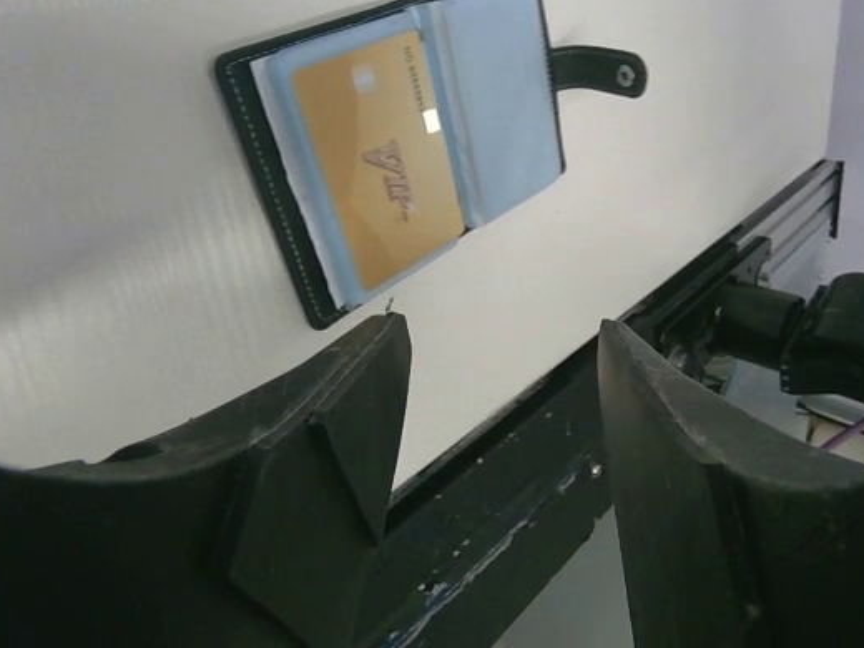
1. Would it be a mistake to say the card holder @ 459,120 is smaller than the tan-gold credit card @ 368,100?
Yes.
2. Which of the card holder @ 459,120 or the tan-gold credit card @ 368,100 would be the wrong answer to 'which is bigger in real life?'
The tan-gold credit card.
